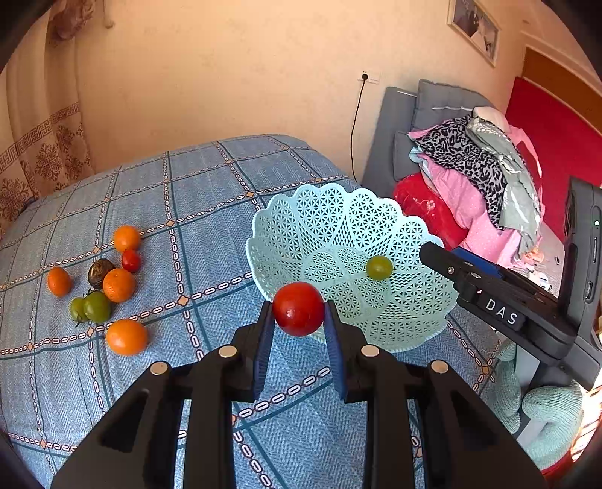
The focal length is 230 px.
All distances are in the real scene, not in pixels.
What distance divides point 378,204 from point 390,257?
7.2 cm

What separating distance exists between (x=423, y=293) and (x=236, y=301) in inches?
7.80

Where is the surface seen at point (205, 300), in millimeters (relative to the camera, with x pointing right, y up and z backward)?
(-98, -54, -225)

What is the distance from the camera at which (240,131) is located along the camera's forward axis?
1.05 meters

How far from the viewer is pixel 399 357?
0.19 metres

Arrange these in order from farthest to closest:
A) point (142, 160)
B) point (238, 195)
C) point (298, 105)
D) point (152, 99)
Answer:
point (298, 105)
point (152, 99)
point (142, 160)
point (238, 195)

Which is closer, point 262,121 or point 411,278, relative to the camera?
point 411,278

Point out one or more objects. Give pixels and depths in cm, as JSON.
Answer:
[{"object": "lattice basket", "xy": [406, 323], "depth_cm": 19.8}, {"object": "green tomato", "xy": [379, 267], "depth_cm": 23.9}, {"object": "bed", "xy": [211, 210], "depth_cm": 31.5}, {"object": "red tomato", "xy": [297, 308], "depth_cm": 11.1}]

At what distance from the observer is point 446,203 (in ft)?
3.62

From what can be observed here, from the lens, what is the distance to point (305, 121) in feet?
3.80

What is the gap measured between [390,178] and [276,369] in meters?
1.50

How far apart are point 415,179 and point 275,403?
145.1 centimetres

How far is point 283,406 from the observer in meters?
0.17

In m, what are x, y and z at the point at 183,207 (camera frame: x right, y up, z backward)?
(-0.173, 0.062, -0.315)

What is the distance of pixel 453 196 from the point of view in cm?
105.0

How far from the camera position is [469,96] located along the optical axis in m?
1.15

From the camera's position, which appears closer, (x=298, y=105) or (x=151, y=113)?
(x=151, y=113)

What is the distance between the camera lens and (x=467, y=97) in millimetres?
1143
